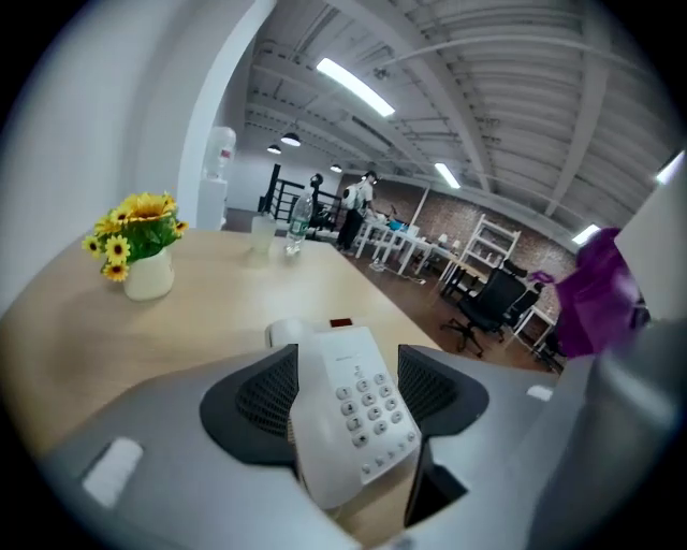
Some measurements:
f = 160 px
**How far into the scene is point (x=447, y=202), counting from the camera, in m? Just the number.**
4.234

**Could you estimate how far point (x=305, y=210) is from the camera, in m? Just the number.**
0.520

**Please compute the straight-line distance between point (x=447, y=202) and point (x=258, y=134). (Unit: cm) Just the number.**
629.3

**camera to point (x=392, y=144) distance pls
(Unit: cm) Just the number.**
364.9

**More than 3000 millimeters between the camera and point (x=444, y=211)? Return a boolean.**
true

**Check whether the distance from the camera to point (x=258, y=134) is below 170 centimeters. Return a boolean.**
false

